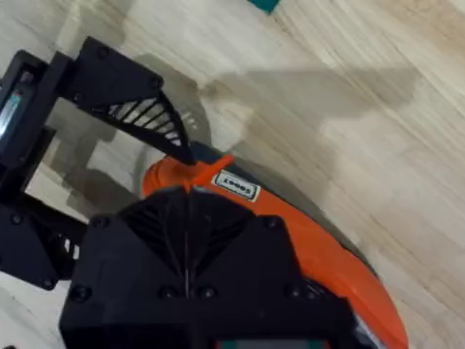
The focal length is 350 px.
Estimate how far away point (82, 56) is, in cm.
20.9
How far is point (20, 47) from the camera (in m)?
0.328
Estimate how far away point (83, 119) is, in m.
0.330
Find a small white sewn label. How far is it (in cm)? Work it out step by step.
Location: (226, 179)
Endpoints: (215, 175), (258, 195)
Apparent size = √((258 - 215)² + (195 - 175)²) = 47 px
Actual size ≈ 3.6 cm
Depth = focal length · actual size / apparent size = 350 · 3.6 / 47 = 26.8 cm
